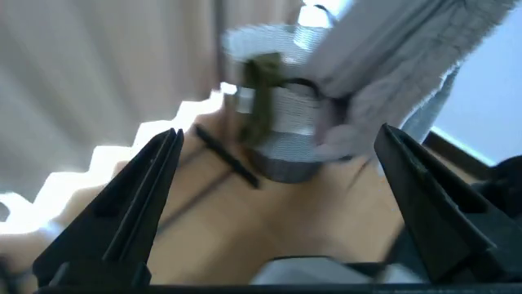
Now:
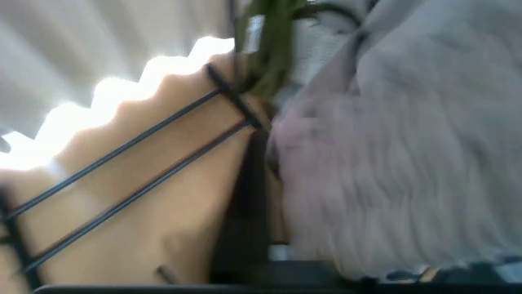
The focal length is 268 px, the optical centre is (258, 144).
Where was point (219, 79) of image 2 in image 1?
[206, 135]
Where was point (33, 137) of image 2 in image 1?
[32, 200]
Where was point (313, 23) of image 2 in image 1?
[285, 89]
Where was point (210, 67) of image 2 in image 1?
[197, 126]
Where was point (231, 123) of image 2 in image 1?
[219, 172]
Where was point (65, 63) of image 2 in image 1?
[73, 131]
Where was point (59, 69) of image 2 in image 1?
[67, 136]
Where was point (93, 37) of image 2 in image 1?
[100, 108]
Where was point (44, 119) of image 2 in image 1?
[44, 183]
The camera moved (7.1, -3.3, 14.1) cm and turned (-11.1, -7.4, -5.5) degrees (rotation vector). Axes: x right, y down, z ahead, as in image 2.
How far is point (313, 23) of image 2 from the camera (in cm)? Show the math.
In image 1: (285, 89)
Lens distortion: small
Without the rotation = (285, 89) rotated by (11.1, 7.4, 5.5) degrees = (332, 35)
Disparity in x = 332 − 313 = 19 px
Pixels from centre = 332 − 258 = 74 px
Depth = (focal length × move right − pixels from centre × move ahead) ÷ disparity = (268 × 7.1 − 74 × 14.1) ÷ 19 = (1902.8 − 1043.4) ÷ 19 = 859.4 ÷ 19 = 45.2 cm
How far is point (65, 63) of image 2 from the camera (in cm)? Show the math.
In image 1: (73, 131)
Lens distortion: small
Without the rotation = (73, 131) rotated by (11.1, 7.4, 5.5) degrees = (119, 65)
Disparity in x = 119 − 65 = 54 px
Pixels from centre = 119 − 258 = -139 px
Depth = (focal length × move right − pixels from centre × move ahead) ÷ disparity = (268 × 7.1 − (-139) × 14.1) ÷ 54 = (1902.8 − (-1959.9)) ÷ 54 = 3862.7 ÷ 54 = 71.5 cm
